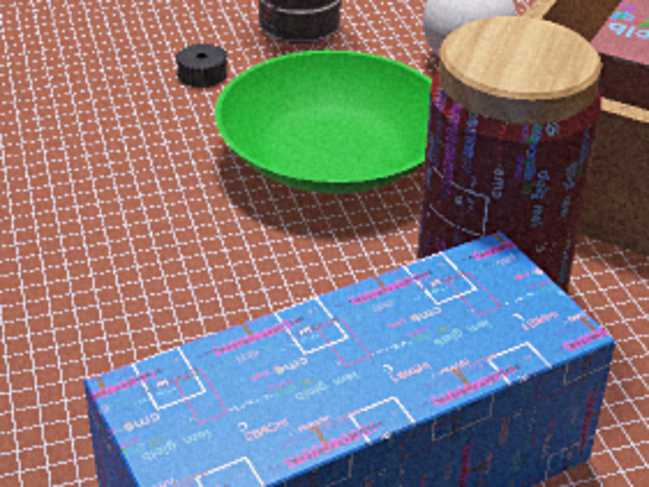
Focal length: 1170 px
> How much is the distance from the spot at pixel x=209, y=49 to the gear seen at x=202, y=65?
Approximately 1.9 cm.
> How far back from the lens is the gear seen at x=202, y=65?
Approximately 68.7 cm.
> What's the depth of the spot at pixel x=209, y=49 in this frame?
Approximately 70.2 cm.
> I need to know: is the spot at pixel x=269, y=298 over 30 cm from the camera?
Yes.
